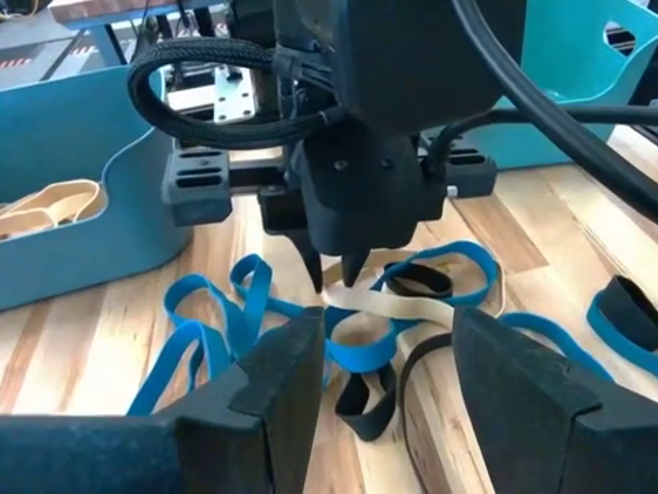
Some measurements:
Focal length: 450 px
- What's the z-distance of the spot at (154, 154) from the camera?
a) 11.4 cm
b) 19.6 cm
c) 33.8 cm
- c
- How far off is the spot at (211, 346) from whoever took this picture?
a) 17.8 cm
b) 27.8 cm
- b
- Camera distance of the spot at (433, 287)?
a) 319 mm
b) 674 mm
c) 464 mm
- a
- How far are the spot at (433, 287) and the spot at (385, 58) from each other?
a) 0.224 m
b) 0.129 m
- a
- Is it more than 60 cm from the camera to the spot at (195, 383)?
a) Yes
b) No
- b
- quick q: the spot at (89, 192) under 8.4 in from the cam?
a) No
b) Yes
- a
